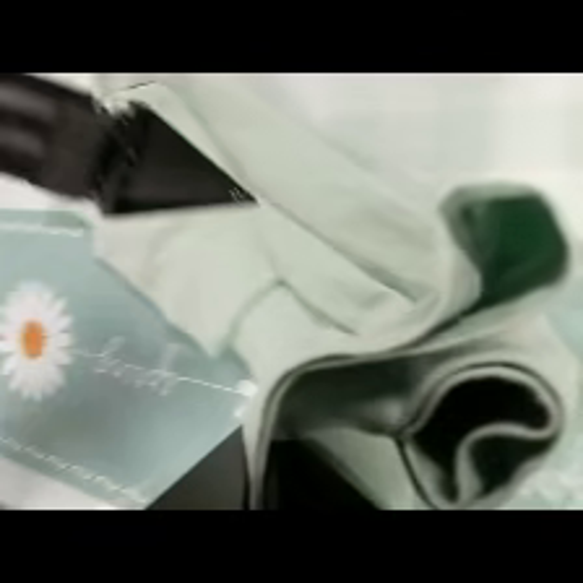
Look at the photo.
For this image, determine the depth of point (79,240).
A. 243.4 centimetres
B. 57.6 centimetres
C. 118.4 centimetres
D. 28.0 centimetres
B
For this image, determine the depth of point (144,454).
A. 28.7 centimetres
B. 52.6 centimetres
B
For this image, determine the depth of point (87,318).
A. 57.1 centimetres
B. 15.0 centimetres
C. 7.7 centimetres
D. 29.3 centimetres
A
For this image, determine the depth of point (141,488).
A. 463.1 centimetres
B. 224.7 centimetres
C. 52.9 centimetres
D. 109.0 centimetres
C
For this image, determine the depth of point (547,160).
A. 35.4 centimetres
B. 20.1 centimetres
A
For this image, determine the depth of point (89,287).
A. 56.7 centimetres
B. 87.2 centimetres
A
